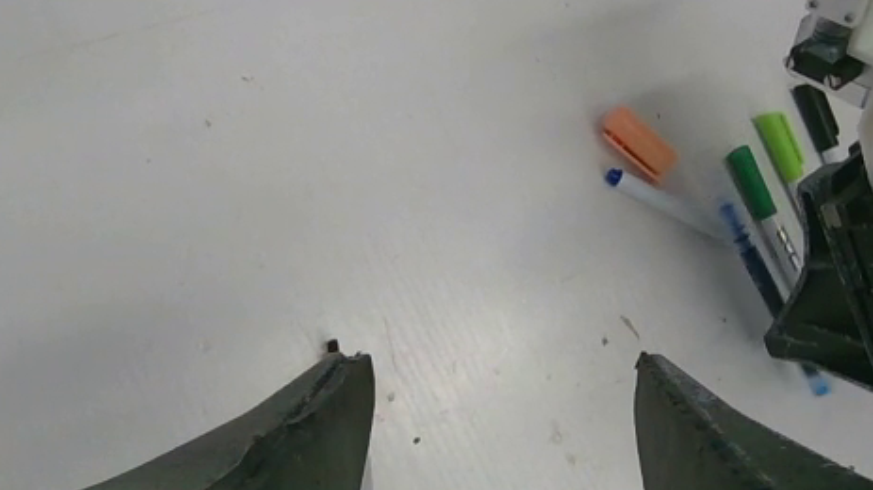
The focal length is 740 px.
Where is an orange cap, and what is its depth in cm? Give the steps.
Pixel: (626, 132)
Edges: (607, 114), (669, 172)
Size in the image = √((669 − 607)² + (172 − 114)²) = 85 px
Real size ≈ 4.3 cm
Distance = focal length × real size / size in the image = 740 × 4.3 / 85 = 37.4 cm
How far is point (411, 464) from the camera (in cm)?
32.8
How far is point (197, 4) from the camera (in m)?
0.329
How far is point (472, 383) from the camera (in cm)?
34.3
